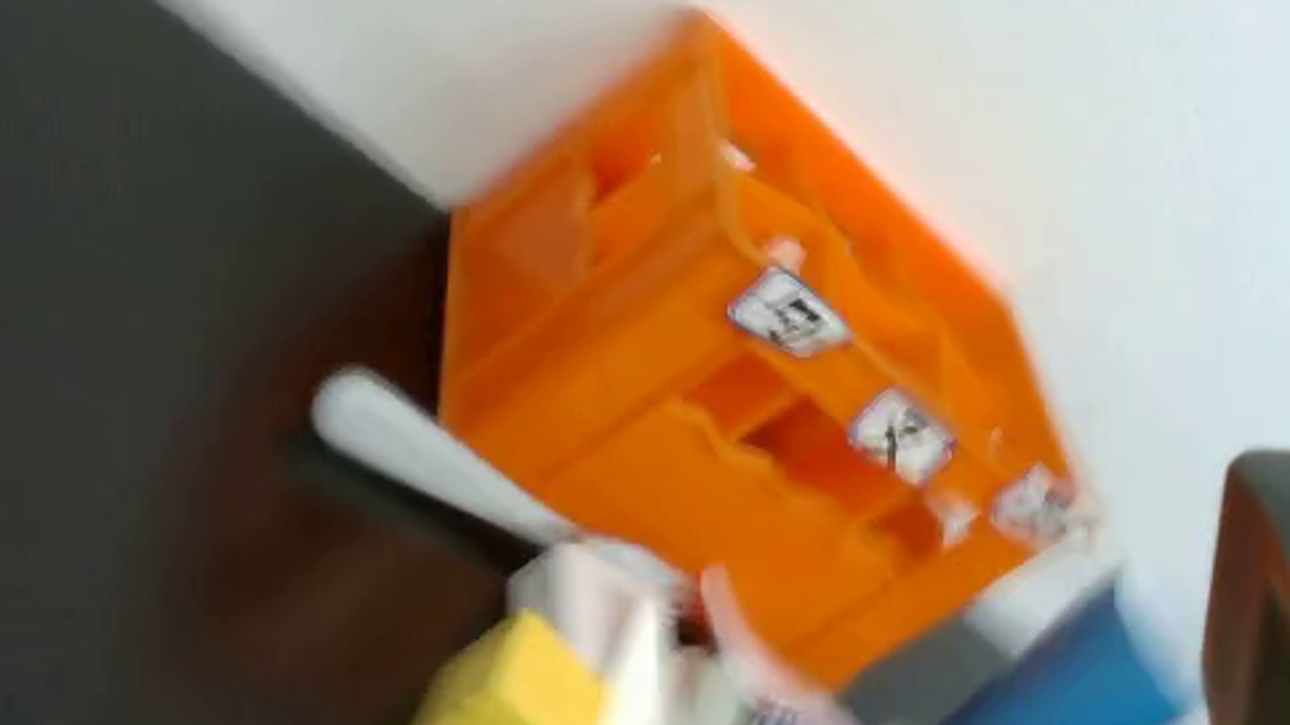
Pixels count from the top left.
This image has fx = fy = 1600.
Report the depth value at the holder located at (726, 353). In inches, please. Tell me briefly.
Seen from the camera, the holder located at (726, 353) lies at a depth of 19.0 in.
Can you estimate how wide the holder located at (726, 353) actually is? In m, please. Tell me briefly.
The span of the holder located at (726, 353) from edge to edge is 0.227 m.
